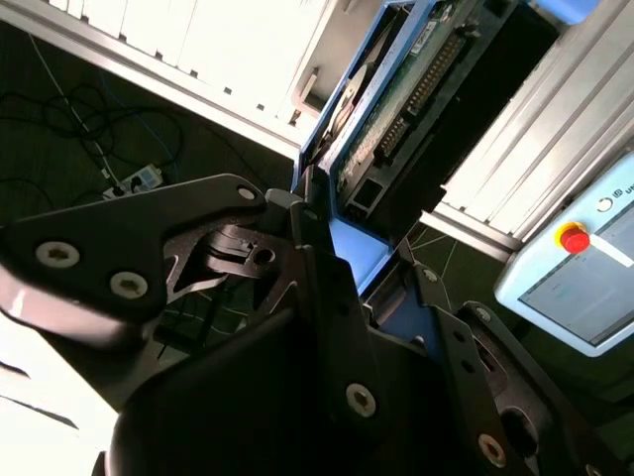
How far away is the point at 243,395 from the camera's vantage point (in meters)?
0.06

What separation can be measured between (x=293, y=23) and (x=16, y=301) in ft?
1.34

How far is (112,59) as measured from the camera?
420 millimetres

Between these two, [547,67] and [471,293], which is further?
[471,293]

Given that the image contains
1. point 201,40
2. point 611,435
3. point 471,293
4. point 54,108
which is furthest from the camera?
point 611,435

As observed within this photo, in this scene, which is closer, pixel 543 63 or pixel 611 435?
pixel 543 63

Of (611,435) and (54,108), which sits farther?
(611,435)

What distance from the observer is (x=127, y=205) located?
0.08m

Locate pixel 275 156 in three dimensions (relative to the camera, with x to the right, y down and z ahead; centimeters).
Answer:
(-13.6, -27.2, 133.3)

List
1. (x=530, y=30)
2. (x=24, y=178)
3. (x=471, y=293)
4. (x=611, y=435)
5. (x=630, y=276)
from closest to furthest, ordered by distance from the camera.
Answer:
(x=530, y=30) → (x=630, y=276) → (x=24, y=178) → (x=471, y=293) → (x=611, y=435)

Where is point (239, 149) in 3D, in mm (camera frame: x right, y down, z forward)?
(-259, -293, 1324)

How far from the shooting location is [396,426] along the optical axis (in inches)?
2.81

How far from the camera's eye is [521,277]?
1.667 feet

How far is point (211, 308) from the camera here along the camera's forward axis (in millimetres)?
1610

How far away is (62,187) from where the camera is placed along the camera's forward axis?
54.98 inches

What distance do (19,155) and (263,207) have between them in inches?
63.73

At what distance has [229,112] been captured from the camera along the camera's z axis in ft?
1.47

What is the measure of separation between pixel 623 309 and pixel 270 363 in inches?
25.09

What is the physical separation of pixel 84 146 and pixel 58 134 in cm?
8.8

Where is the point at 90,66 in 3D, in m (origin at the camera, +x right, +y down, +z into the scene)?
(-0.699, -0.525, 1.204)

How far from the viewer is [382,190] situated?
13.0 centimetres

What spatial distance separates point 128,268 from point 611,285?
617 millimetres
